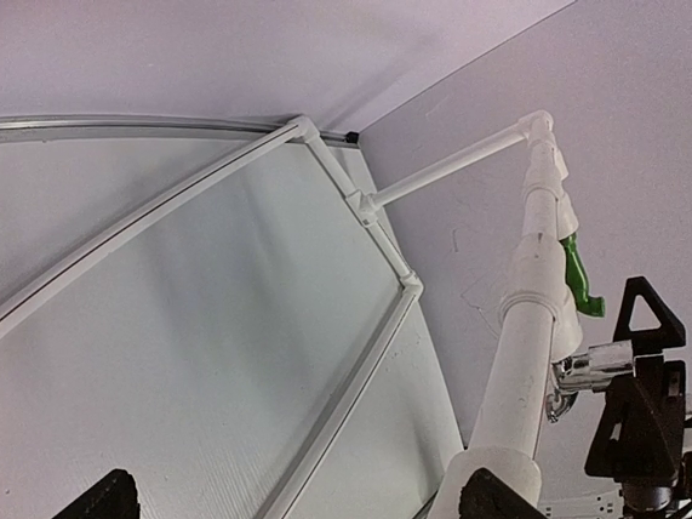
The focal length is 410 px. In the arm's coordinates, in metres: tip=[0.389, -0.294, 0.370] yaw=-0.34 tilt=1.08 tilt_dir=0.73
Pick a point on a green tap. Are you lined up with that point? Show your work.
Green tap: pixel (589, 306)
Where the gripper would land, going straight down: (60, 453)
Offset right in the picture ≈ 0.297 m
Offset up in the picture ≈ 0.117 m
Picture right, in the arm's axes = (cos(yaw), sin(yaw)) = (cos(-0.34), sin(-0.34)) = (0.943, -0.333)
Picture up, in the arm's axes = (-sin(yaw), cos(yaw)) = (0.333, 0.943)
Move = offset right × picture right + offset up × picture up = 0.297 × (0.943, -0.333) + 0.117 × (0.333, 0.943) = (0.319, 0.011) m
Target = tip + move = (0.389, -0.294) + (0.319, 0.011) = (0.708, -0.283) m
Distance to move = √(0.319² + 0.011²) = 0.319 m
Lined up (within 0.02 m)? 0.319 ≥ 0.02, so no
